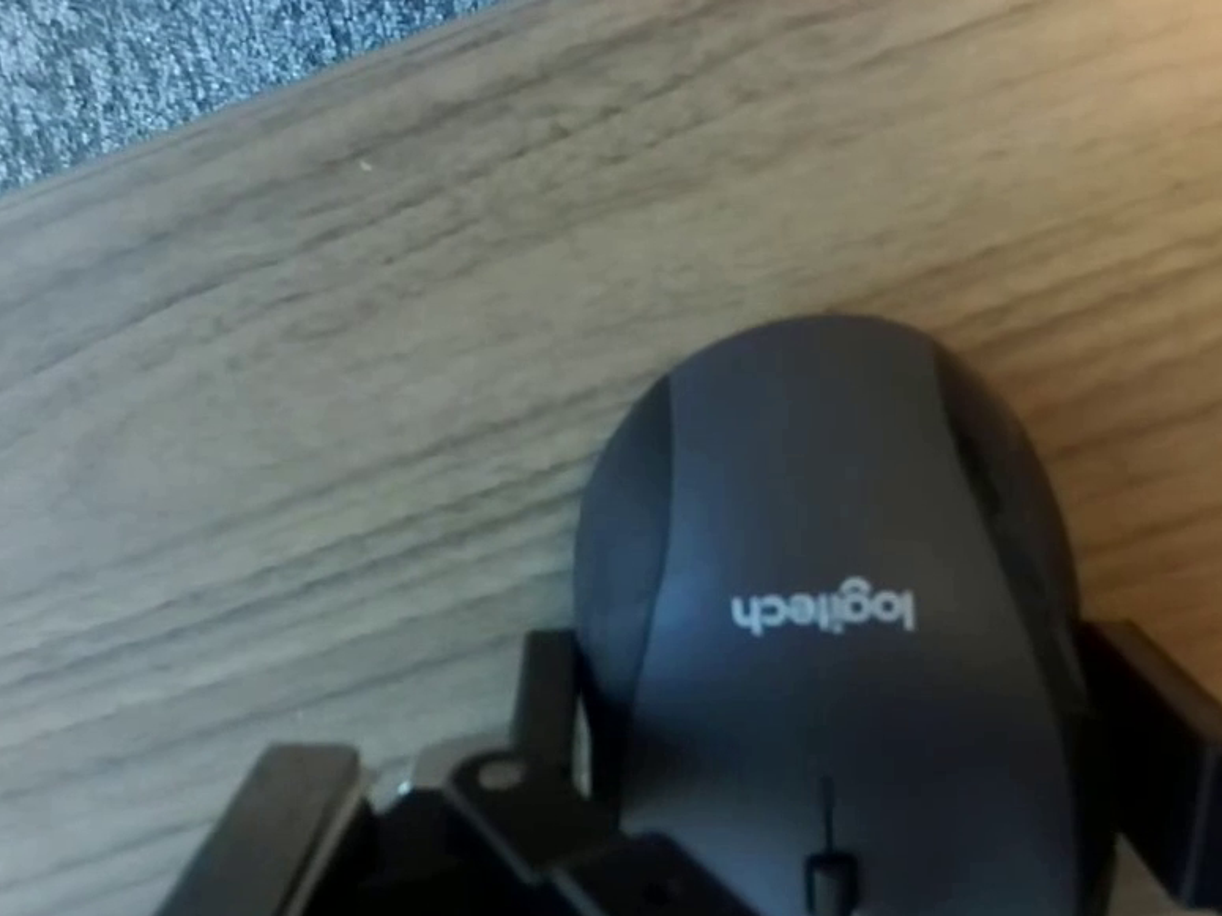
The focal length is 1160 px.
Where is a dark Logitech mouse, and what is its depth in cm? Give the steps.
Location: (830, 588)
Opposite edges: (584, 659), (1075, 609)
Apparent size = √((1075 - 584)² + (659 - 609)²) = 494 px
Actual size ≈ 5.9 cm
Depth = focal length · actual size / apparent size = 1160 · 5.9 / 494 = 13.9 cm
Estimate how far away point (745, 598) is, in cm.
13.1
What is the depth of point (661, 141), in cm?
15.8
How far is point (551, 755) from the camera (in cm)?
12.6
